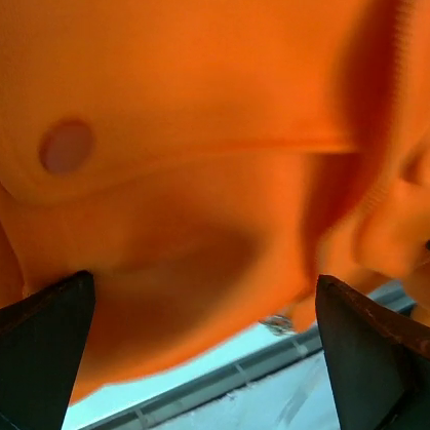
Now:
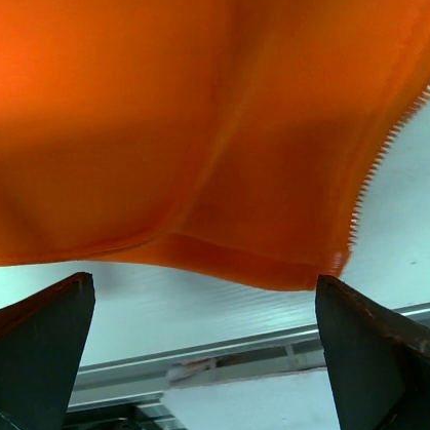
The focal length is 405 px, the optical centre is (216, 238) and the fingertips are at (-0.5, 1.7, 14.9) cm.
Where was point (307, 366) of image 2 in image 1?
[156, 423]
